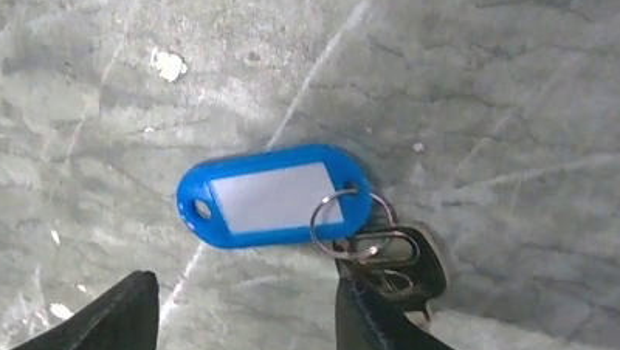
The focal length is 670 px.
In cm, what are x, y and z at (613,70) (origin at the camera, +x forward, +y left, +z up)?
(11.8, -5.1, 1.8)

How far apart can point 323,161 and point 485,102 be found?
35 mm

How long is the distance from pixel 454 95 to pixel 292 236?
0.049 meters

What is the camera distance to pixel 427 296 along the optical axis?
5.93 inches

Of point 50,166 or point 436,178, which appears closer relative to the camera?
point 436,178

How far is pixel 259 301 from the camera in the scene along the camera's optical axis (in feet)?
0.556

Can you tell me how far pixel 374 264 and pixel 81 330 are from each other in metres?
0.069

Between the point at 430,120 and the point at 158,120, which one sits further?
the point at 158,120

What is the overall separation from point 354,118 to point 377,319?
0.148 ft

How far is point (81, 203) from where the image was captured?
0.174 meters

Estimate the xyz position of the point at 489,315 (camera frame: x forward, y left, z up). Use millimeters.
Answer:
(149, -39, -31)

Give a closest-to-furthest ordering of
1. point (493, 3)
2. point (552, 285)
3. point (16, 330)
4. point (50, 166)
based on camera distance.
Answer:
point (493, 3), point (552, 285), point (50, 166), point (16, 330)

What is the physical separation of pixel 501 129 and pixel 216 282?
0.270 feet

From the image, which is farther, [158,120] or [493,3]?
[158,120]

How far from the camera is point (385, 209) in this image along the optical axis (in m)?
0.145

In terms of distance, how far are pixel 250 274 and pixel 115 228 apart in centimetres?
3.9

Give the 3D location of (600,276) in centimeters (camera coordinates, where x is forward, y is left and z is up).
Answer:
(13.6, -5.8, -2.0)

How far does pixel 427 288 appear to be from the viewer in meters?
0.150

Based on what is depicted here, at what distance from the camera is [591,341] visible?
0.472 feet

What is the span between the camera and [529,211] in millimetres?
135

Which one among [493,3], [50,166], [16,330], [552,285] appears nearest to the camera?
[493,3]

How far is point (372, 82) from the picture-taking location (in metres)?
0.132

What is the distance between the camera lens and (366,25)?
128 mm
